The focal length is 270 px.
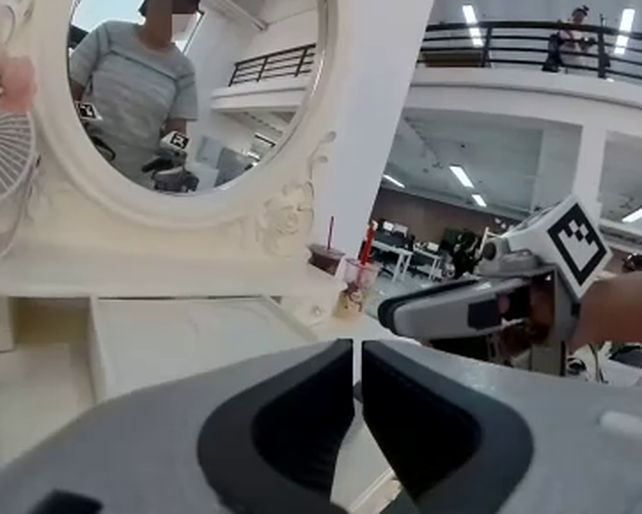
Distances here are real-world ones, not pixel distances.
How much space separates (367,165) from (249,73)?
1.478 ft

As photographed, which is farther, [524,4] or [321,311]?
[524,4]

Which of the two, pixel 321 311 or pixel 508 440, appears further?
pixel 321 311

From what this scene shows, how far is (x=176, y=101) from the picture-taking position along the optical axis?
1.198ft

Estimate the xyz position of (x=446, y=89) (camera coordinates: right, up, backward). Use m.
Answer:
(1.317, 1.778, -2.299)

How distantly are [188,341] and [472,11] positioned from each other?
187.97 inches

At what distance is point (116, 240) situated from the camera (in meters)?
0.353

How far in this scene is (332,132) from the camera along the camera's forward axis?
561 millimetres

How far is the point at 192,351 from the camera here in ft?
0.860

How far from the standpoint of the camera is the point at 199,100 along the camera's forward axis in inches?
15.36

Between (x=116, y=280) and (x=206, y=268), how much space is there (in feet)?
0.519

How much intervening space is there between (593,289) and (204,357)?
0.367 meters

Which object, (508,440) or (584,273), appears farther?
(584,273)

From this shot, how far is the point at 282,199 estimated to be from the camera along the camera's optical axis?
549mm

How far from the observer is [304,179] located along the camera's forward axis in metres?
0.570

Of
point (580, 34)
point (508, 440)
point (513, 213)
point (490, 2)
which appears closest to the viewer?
point (508, 440)

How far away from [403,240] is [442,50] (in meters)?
3.502

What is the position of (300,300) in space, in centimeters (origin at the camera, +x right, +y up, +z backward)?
(-3.9, -8.4, -52.1)

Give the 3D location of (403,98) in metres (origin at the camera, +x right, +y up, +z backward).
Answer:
(0.282, 0.556, -0.803)

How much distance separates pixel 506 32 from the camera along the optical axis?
2.006 m

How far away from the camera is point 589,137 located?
1445mm

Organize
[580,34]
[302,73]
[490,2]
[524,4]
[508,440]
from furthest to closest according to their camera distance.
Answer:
[490,2], [524,4], [580,34], [302,73], [508,440]

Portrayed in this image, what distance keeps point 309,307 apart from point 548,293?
434 millimetres
